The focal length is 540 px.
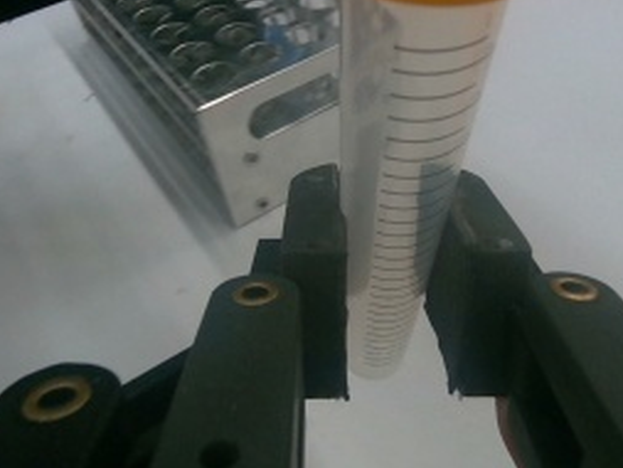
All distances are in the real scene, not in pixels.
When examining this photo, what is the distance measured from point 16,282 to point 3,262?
17 mm

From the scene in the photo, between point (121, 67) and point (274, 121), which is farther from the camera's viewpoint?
point (121, 67)

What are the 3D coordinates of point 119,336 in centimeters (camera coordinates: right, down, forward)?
(-8.3, 4.4, 24.1)

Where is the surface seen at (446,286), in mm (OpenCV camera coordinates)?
(22, 8, 84)

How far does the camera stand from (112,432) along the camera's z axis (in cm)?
6.0

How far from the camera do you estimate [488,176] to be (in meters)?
0.273

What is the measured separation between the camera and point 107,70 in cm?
37.6

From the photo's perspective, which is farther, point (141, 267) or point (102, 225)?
point (102, 225)

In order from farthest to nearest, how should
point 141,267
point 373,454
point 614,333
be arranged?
point 141,267
point 373,454
point 614,333

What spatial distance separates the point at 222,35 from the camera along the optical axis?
249 mm

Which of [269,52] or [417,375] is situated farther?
[269,52]

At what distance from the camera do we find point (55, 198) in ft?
0.991

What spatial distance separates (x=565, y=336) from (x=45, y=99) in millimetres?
379

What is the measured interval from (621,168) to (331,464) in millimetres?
204

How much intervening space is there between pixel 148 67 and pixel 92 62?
15.2 centimetres

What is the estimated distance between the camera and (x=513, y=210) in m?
0.256

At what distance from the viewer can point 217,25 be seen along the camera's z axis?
25.5 centimetres

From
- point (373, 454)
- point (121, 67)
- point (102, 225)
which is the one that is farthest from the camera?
point (121, 67)

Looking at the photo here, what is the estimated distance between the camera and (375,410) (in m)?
0.204

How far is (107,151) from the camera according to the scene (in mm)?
322

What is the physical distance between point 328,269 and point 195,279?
189 mm

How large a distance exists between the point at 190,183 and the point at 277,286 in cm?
23.1

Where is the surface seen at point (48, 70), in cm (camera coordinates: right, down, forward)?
(-18.6, -11.7, 38.7)
